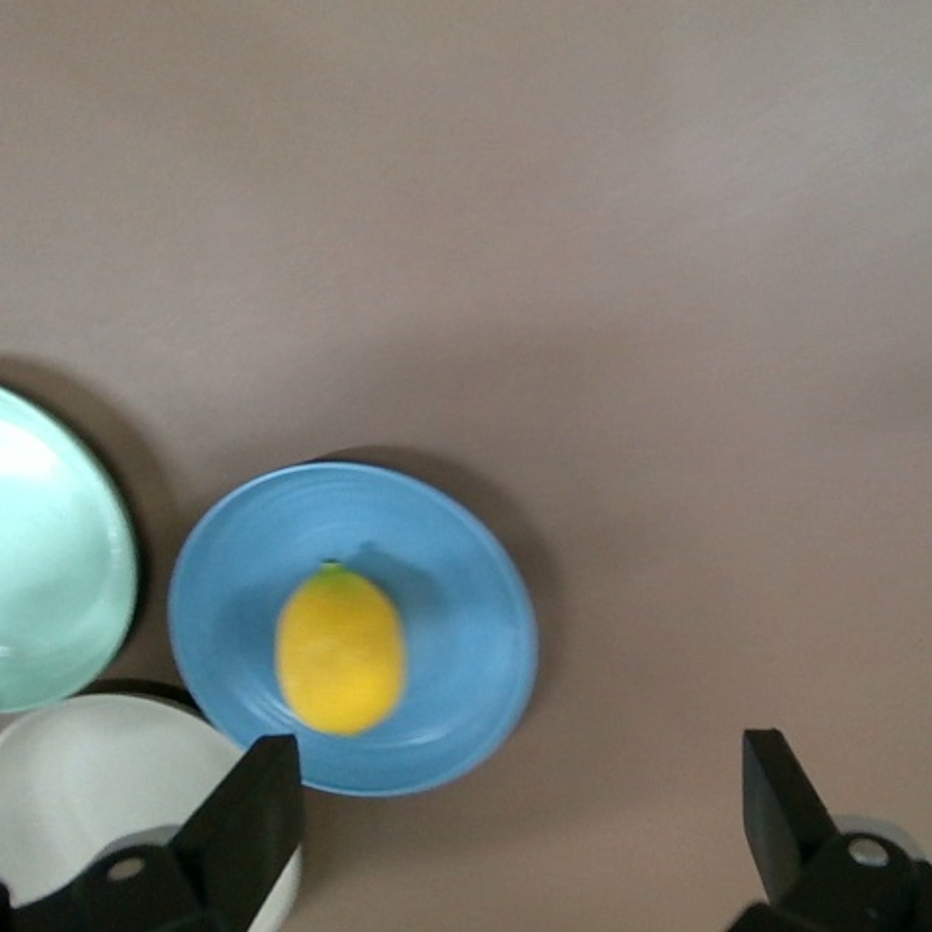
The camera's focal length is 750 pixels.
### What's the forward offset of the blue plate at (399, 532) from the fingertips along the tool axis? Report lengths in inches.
Still 9.5in.

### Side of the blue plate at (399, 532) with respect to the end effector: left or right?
Easy: left.

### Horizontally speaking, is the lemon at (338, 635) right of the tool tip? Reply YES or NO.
NO

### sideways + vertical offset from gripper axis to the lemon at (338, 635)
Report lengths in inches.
It's 4.0in left and 1.7in down in the gripper's frame.

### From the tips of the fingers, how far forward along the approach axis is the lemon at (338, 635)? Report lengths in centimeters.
19.6cm in the pointing direction.

